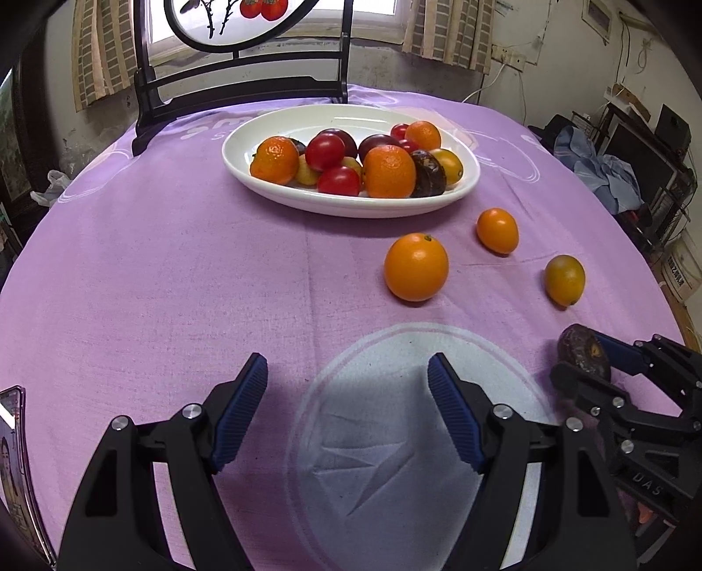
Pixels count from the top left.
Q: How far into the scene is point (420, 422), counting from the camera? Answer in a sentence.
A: The camera is 11.8 cm from point (420, 422).
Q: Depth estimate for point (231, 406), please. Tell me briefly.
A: 7.9 cm or so.
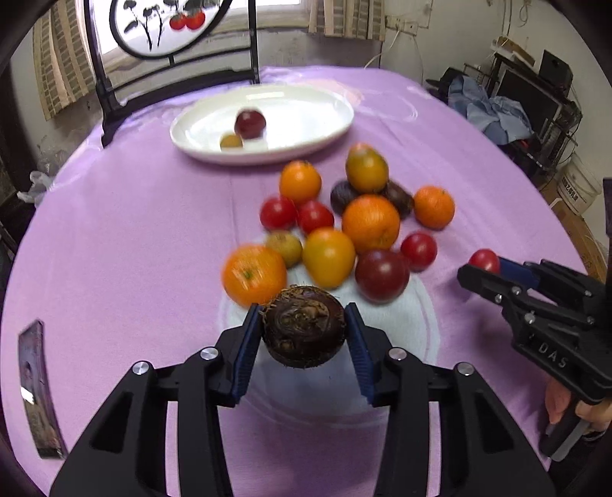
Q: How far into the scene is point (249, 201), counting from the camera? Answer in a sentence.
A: The camera is 21.6 cm from point (249, 201).
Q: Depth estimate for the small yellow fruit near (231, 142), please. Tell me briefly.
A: 24.9 cm or so.
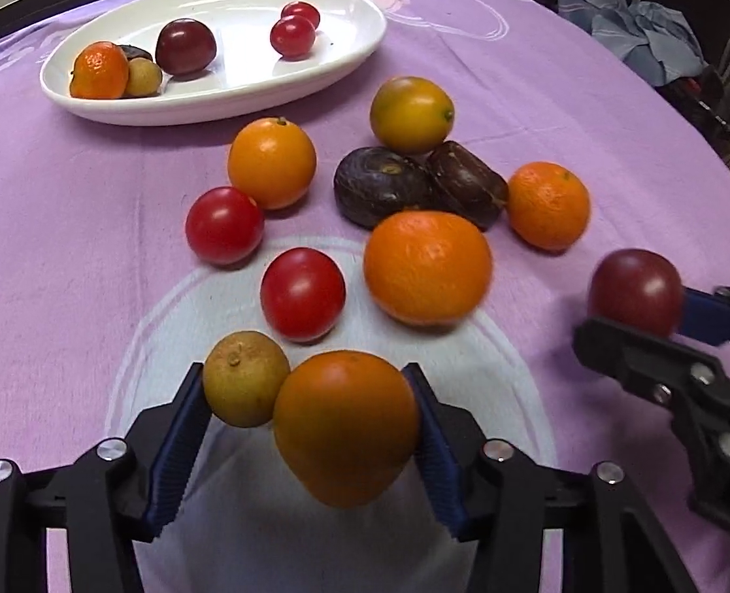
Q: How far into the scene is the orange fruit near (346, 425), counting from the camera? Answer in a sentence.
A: The camera is 9.0 cm from the orange fruit near (346, 425).
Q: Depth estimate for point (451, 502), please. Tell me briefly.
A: 7.4 cm or so.
